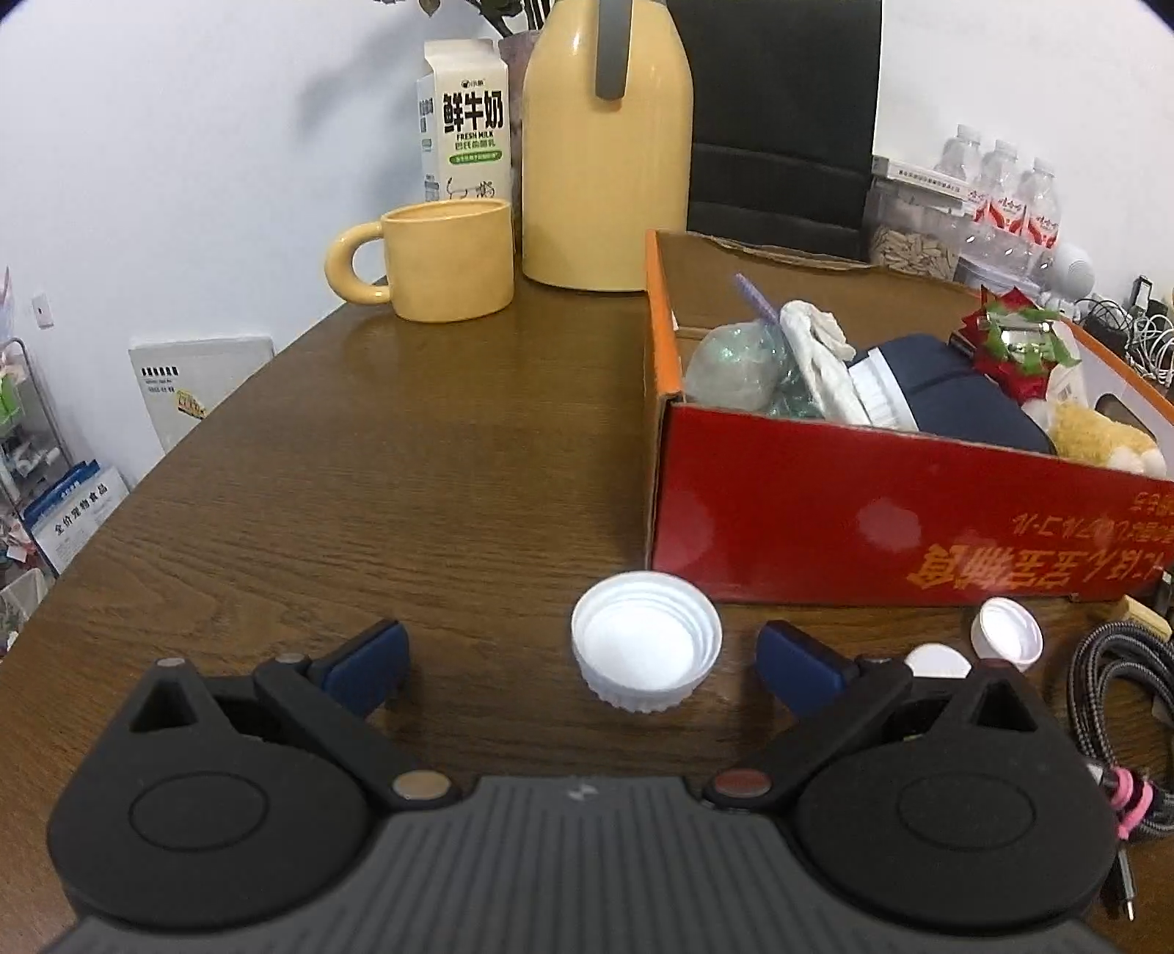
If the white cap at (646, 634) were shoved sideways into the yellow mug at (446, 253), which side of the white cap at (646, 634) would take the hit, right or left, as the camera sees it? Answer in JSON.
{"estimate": "left"}
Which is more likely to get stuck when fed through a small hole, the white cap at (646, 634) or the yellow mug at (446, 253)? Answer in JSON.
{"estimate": "the yellow mug"}
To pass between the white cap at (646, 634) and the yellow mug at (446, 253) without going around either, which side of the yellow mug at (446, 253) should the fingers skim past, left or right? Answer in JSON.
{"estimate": "right"}
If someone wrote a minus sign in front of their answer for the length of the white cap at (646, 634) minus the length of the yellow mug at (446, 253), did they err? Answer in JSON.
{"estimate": "no"}
